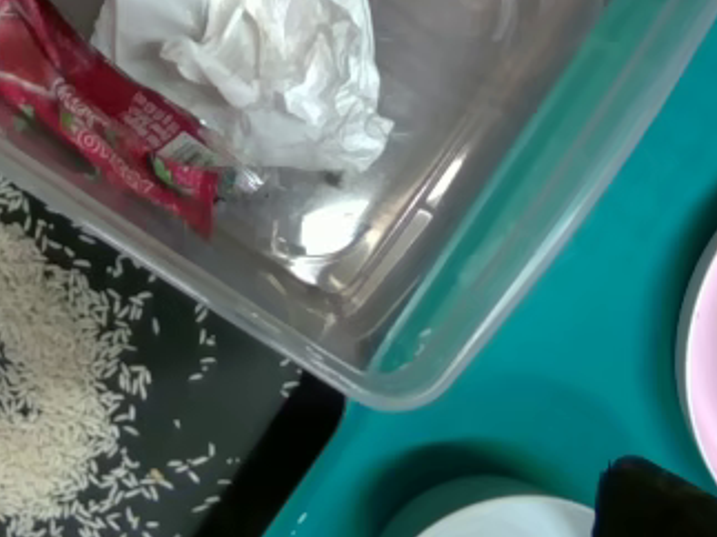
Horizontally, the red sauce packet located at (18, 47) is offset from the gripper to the left.
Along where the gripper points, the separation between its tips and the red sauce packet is 19 cm.
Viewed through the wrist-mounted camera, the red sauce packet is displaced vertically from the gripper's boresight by 2 cm up.
